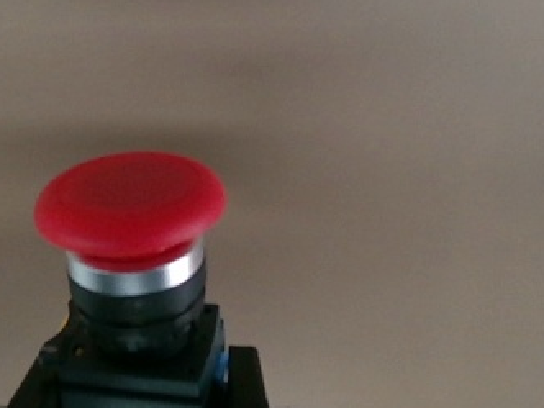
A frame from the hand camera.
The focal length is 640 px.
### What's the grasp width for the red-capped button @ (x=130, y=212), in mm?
About 38 millimetres.

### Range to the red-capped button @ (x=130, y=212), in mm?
Somewhere near 124 millimetres.

